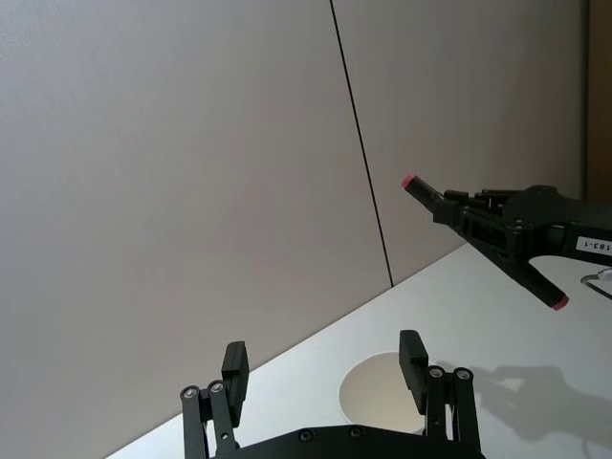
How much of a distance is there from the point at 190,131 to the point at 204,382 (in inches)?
13.01

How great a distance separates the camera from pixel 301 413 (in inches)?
17.50

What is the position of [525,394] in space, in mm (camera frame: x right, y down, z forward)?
(228, 179, 391)

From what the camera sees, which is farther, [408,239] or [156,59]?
[408,239]

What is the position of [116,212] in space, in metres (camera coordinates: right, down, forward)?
(-0.212, -0.012, 0.415)

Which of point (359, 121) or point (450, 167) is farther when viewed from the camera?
point (450, 167)

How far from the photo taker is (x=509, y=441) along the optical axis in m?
0.352

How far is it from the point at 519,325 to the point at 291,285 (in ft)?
1.004

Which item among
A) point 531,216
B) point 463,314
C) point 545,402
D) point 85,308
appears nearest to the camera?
point 531,216

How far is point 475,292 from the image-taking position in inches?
22.32

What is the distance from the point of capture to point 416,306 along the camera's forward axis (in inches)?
22.48

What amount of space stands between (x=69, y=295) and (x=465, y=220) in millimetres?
406

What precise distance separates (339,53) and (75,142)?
34.3 centimetres

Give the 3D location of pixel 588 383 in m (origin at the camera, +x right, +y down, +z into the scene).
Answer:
(0.290, 0.165, 0.385)

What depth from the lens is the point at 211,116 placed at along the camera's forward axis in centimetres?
44.5

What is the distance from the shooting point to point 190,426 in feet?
0.484

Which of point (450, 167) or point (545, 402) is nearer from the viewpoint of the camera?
point (545, 402)

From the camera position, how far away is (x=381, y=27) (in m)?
0.530

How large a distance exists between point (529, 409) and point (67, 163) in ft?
1.745

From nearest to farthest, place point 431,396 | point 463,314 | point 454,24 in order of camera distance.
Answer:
point 431,396 < point 463,314 < point 454,24

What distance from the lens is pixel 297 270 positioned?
54.3cm

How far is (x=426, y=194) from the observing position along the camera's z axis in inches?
11.90

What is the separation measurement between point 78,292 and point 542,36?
860mm
